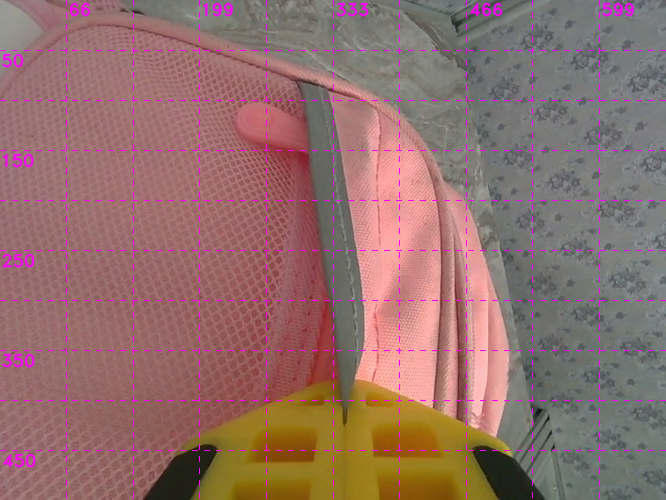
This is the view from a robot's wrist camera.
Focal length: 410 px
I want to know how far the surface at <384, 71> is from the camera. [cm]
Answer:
51.9
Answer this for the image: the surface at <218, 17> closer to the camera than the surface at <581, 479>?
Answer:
Yep.
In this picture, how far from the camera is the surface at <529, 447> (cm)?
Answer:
71.9
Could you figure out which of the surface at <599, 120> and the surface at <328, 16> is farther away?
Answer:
surface at <599, 120>
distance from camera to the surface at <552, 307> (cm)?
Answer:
73.5
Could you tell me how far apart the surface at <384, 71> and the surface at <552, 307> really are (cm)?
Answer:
51.7
